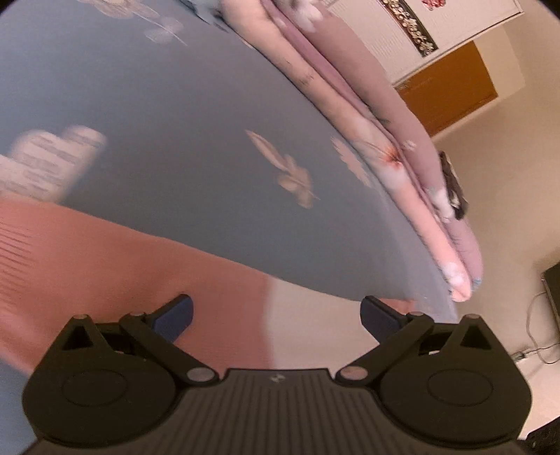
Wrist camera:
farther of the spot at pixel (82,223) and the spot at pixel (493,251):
the spot at pixel (493,251)
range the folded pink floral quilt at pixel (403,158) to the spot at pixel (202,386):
785 millimetres
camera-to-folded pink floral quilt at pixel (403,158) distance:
687 millimetres
